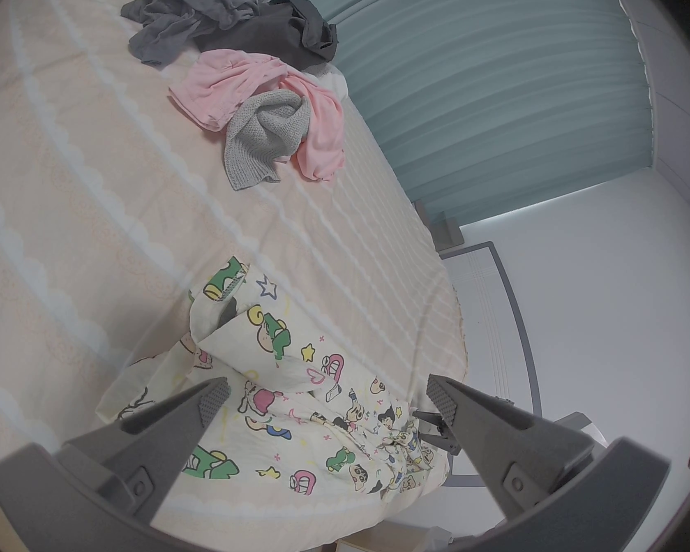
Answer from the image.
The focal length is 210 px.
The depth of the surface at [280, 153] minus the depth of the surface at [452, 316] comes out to -0.648 meters.
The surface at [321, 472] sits 0.182 meters from the camera.
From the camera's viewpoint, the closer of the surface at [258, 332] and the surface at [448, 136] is the surface at [258, 332].
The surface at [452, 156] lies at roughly 1.277 meters from the camera.
